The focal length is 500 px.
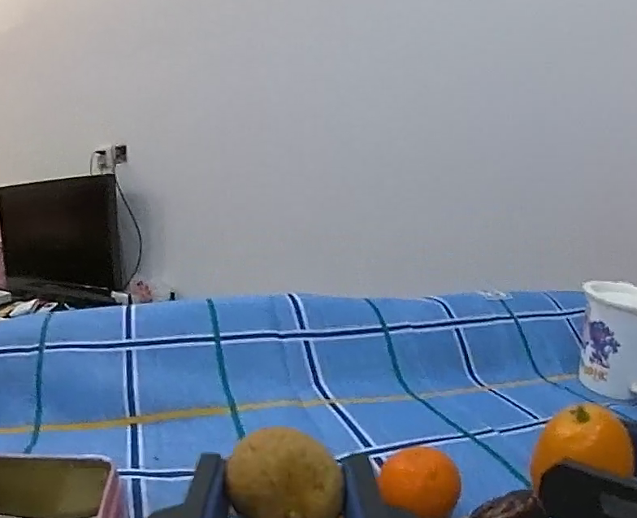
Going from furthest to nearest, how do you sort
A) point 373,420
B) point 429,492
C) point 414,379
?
1. point 414,379
2. point 373,420
3. point 429,492

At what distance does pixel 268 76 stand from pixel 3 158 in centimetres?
151.9

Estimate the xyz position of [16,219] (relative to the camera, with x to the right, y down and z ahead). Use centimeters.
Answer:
(-132.5, -22.6, 191.6)

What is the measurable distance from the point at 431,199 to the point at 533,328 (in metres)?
0.959

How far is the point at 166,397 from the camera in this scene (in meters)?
0.364

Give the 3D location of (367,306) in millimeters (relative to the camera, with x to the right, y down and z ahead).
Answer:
(48, 46, 486)

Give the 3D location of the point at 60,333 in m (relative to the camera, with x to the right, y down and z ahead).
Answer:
(-0.227, 0.059, 0.392)

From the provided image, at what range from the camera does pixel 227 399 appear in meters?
0.373

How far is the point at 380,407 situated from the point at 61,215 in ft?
5.924

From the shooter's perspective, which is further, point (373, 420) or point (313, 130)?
point (313, 130)

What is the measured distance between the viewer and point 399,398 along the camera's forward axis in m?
0.404

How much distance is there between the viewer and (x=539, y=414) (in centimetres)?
37.4

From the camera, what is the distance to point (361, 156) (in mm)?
1482

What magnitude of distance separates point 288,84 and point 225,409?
1357 mm

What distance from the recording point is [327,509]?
0.322ft

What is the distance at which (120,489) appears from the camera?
20.8 centimetres

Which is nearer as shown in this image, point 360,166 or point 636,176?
point 636,176

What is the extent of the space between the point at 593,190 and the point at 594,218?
77mm

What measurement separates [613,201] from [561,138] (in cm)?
22.5

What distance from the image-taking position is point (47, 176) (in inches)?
78.80

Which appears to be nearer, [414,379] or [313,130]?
[414,379]

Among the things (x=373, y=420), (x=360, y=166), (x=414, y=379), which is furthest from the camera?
(x=360, y=166)

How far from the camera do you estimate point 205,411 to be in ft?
1.172
